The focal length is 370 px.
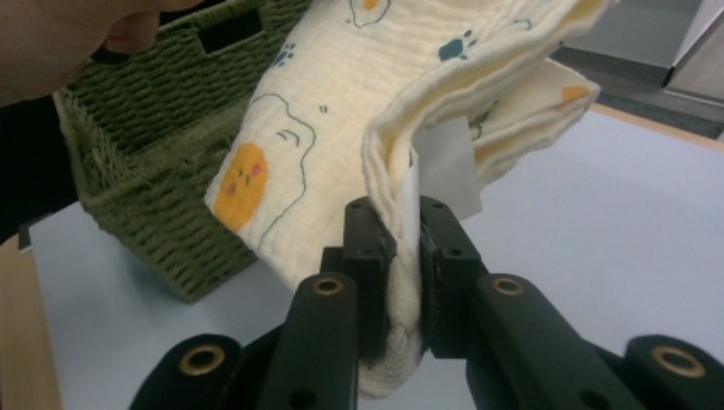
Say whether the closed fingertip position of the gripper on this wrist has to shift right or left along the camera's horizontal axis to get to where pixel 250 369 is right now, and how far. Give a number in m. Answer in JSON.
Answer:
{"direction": "left", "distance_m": 0.026}

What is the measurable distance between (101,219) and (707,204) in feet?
1.361

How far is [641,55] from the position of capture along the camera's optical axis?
1.367m

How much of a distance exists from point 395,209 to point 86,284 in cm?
34.6

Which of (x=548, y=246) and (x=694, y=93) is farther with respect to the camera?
(x=694, y=93)

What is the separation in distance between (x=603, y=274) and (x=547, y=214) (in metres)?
0.061

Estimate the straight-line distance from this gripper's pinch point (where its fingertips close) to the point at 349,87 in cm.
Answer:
6.9

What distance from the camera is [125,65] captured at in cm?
39.4

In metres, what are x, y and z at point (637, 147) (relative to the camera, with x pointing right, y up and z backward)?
(0.246, 0.051, -0.328)

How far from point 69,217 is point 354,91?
1.283ft

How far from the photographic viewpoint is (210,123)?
0.464 meters

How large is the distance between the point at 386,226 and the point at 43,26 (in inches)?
6.71

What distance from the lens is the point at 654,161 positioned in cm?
31.4

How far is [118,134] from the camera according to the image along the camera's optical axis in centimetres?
42.4

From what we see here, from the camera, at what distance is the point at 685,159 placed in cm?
31.0

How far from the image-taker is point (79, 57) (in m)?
0.172

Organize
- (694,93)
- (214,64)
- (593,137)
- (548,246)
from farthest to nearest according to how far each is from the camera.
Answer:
(694,93), (214,64), (593,137), (548,246)

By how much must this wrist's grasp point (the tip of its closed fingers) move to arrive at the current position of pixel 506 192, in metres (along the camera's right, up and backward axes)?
(0.115, 0.017, -0.205)

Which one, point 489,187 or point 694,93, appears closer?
point 489,187

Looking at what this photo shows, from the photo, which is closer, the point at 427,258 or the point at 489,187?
the point at 427,258

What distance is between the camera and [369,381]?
83mm

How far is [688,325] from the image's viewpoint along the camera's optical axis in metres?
0.224

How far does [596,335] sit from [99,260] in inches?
15.79

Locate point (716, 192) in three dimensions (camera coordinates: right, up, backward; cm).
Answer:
(27.3, 1.0, -28.4)

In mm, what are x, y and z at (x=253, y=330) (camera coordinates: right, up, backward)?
(-78, -91, -267)

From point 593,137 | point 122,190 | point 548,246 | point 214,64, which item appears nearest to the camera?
point 122,190

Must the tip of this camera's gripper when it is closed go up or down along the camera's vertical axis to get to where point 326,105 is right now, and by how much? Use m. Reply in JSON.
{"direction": "up", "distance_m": 0.048}
